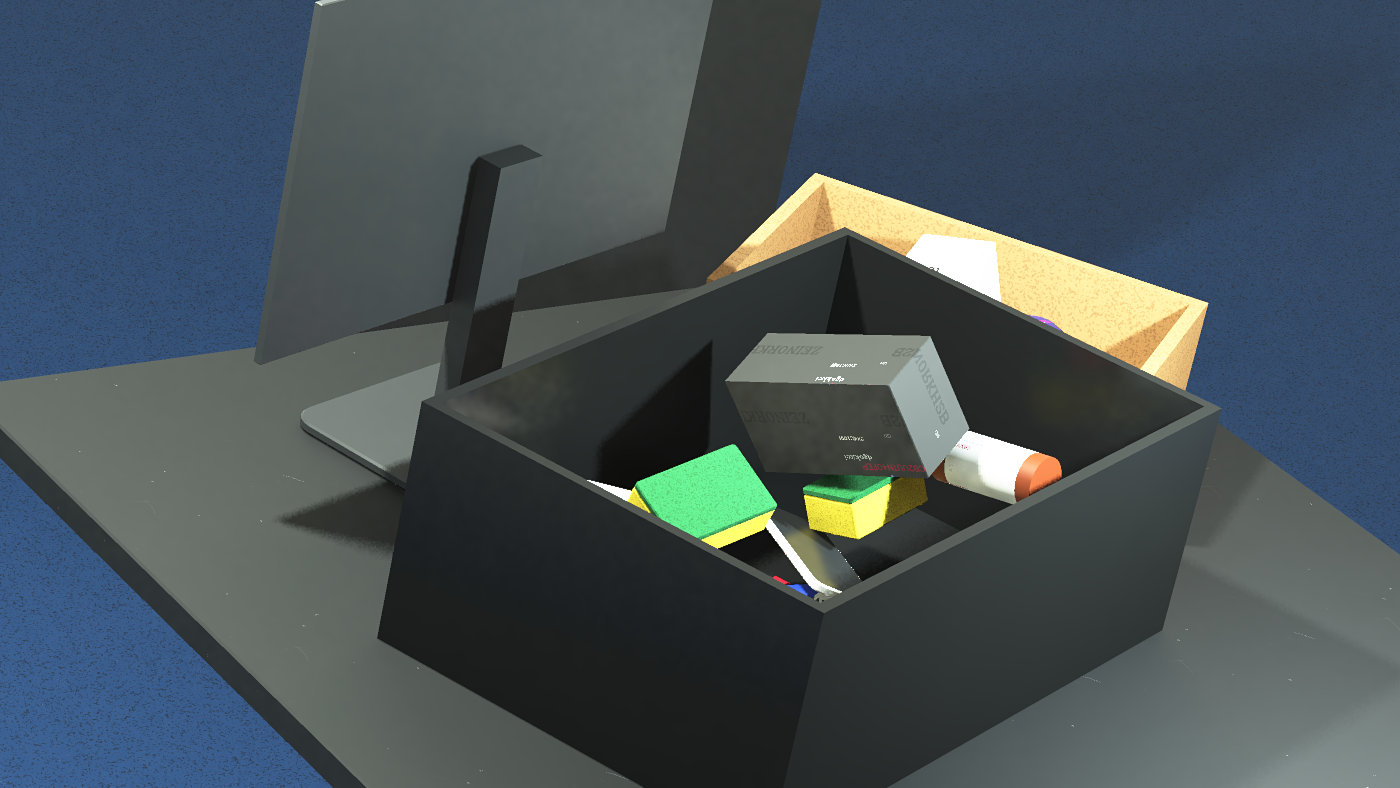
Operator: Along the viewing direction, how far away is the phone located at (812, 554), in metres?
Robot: 4.19 m
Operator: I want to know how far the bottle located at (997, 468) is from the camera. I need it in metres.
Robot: 4.17 m
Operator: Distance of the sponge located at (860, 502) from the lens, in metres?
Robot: 4.21 m
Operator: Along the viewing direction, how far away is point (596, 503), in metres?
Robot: 3.89 m
